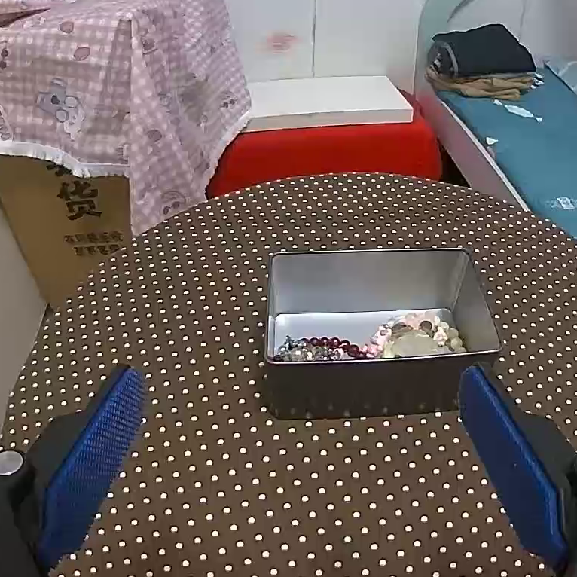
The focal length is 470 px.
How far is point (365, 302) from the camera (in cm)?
35.8
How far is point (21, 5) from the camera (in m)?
0.850
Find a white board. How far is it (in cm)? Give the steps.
Position in the image: (333, 103)
Edges: (250, 106), (404, 97)
Size in the image = √((404 - 250)² + (106 - 97)²) = 154 px
Physical size ≈ 51.2 cm
Depth = focal length · physical size / size in the image = 470 · 51.2 / 154 = 156.3 cm
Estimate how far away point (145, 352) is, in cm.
35.1
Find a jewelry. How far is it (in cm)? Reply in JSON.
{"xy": [378, 345], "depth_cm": 33.9}
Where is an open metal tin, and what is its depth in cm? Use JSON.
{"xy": [378, 284], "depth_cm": 34.8}
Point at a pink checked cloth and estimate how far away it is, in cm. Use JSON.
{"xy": [99, 73], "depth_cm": 76.6}
